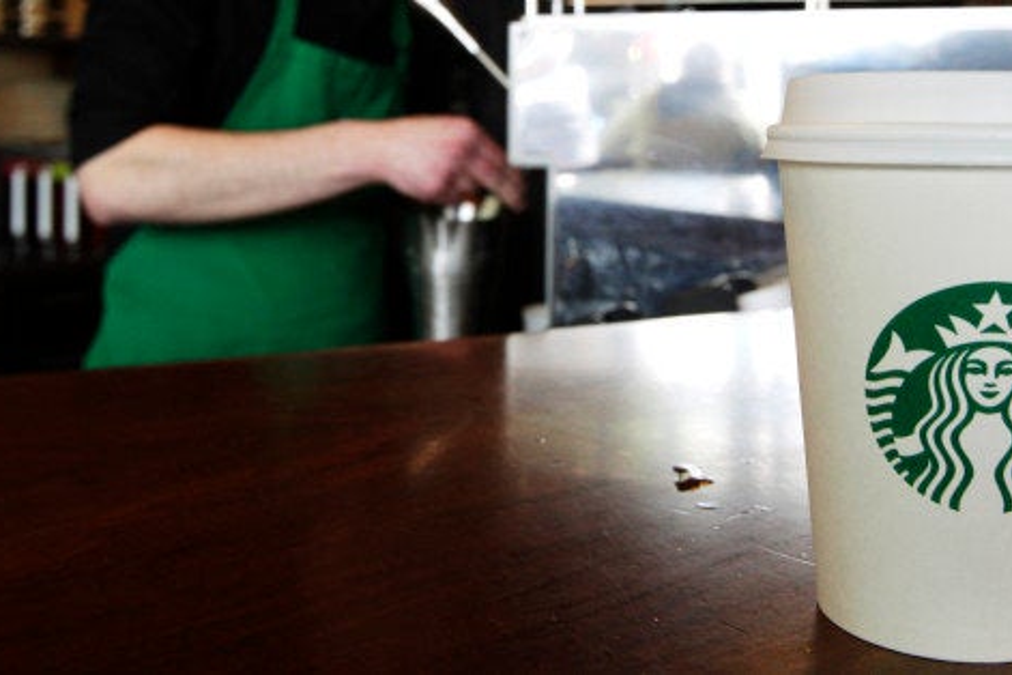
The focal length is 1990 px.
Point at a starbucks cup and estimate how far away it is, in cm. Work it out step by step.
Position in the image: (950, 342)
Edge pixels: (946, 656), (959, 76)
Apparent span = sqrt((959 - 946)^2 + (656 - 76)^2) = 580 px
Physical span: about 14.4 cm
Distance = focal length * physical span / apparent span = 1990 * 14.4 / 580 = 49.4 cm
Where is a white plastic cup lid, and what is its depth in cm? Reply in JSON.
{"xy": [957, 119], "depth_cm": 47.9}
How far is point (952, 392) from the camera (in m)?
0.490
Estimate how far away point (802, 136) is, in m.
0.492
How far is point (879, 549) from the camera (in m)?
0.505
